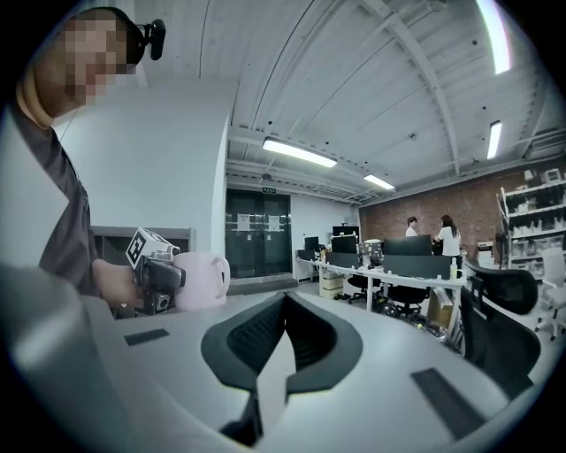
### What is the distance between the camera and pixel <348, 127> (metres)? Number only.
1.617

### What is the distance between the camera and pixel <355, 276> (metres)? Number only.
2.357

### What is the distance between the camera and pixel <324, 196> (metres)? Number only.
4.019

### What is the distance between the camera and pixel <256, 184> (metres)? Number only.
3.154

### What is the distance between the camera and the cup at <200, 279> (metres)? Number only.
0.161

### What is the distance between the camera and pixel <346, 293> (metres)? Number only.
2.756

